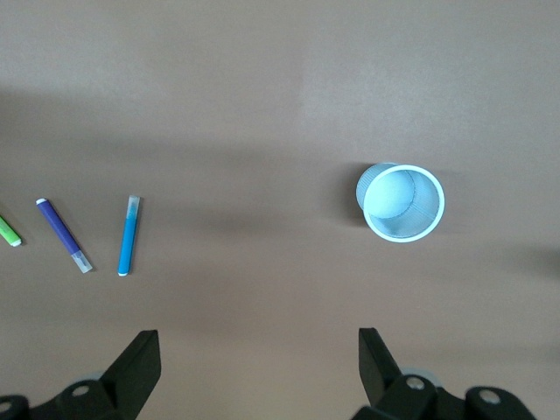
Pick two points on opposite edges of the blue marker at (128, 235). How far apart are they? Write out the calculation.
Real size: about 13.1 cm
Edge pixels: (122, 276), (134, 196)
Apparent size = sqrt((134 - 122)^2 + (276 - 196)^2) = 81 px
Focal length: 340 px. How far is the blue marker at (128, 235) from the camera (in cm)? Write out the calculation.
Distance = focal length * real size / apparent size = 340 * 13.1 / 81 = 55.0 cm
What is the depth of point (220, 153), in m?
0.483
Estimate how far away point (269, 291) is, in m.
0.529
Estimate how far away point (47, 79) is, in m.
0.479
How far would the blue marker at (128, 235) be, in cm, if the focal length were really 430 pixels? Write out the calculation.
Distance = focal length * real size / apparent size = 430 * 13.1 / 81 = 69.5 cm
